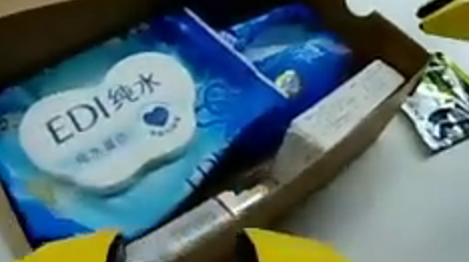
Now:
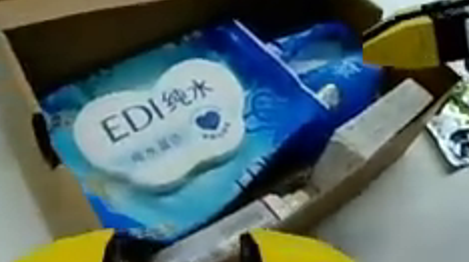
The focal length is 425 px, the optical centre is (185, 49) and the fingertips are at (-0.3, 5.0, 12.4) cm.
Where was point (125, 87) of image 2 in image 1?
[70, 85]
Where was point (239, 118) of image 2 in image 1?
[190, 112]
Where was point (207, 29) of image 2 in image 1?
[155, 20]
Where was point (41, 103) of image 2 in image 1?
out of view
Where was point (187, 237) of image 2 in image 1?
[138, 239]
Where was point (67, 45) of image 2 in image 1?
[12, 45]
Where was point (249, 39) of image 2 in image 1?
[200, 27]
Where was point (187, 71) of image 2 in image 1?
[134, 65]
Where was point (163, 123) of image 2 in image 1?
[108, 121]
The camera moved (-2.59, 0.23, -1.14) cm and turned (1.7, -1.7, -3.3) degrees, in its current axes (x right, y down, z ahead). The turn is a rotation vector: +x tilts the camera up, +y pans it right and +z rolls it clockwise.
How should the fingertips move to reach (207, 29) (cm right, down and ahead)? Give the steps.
Same point in image 1: (155, 20)
Lens distortion: small
Without the rotation = (155, 20) rotated by (-1.7, 1.7, 3.3) degrees = (169, 31)
Disparity in x = 169 - 207 = -38 px
Pixels from centre = 169 - 185 = -16 px
Depth = (focal length * move right - pixels from centre * move ahead) / disparity = (425 * (-2.59) - (-16) * (-1.14)) / (-38) = (-1100.75 - 18.24) / (-38) = -1118.99 / (-38) = 29.4 cm
Right of the camera = (x - centre x) * depth / focal length = (207 - 185) * 29.4 / 425 = 1.5 cm
Down from the camera = (y - centre y) * depth / focal length = (29 - 49) * 29.4 / 425 = -1.4 cm
Offset = (right, down, depth) - fingertips = (1.5, -1.4, 29.4) - (-0.3, 5.0, 12.4) = (1.8, -6.4, 17.0) cm
Is that point where the fingertips would close? no
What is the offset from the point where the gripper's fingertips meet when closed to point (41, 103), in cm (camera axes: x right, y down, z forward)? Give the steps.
Same point in image 1: out of view, so can't triangulate
Depth by eye ~ 24.6 cm
Right of the camera ~ -8.8 cm
Down from the camera ~ 3.3 cm
Offset = (right, down, depth) - fingertips = (-8.8, 3.3, 24.6) - (-0.3, 5.0, 12.4) = (-8.5, -1.7, 12.2) cm
Is that point where the fingertips would close? no
